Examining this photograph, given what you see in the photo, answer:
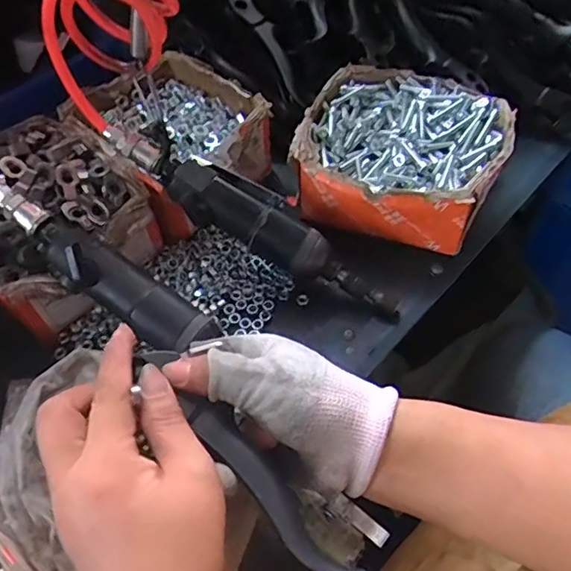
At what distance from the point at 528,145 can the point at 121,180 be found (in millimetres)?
397

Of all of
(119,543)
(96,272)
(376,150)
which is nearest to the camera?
(119,543)

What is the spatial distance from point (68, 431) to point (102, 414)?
0.060 feet

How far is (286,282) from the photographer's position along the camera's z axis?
46.8 centimetres

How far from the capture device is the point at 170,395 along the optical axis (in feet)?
0.935

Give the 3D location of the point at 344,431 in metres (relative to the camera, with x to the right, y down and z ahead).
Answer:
(0.031, 0.076, 0.284)

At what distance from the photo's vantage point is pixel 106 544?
0.806ft

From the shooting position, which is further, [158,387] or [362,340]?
[362,340]

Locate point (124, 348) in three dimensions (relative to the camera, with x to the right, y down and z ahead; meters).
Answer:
(-0.086, 0.034, 0.291)

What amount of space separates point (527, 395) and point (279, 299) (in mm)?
295

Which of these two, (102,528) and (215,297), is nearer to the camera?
(102,528)

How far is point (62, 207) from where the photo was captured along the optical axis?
438mm

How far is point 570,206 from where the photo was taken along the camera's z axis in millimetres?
611

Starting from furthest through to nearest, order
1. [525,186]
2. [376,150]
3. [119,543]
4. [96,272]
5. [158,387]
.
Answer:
[525,186]
[376,150]
[96,272]
[158,387]
[119,543]

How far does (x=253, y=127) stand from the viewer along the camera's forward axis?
1.569 ft

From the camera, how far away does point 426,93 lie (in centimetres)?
49.5

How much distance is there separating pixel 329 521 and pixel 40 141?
1.261 ft

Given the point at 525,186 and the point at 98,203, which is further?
the point at 525,186

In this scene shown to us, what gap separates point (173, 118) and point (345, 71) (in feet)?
0.571

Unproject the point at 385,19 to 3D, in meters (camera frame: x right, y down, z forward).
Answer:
(0.100, -0.266, 0.547)

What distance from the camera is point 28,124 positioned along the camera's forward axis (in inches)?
19.19

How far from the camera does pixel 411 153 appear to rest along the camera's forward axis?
0.464 meters

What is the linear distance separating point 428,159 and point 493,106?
75 millimetres
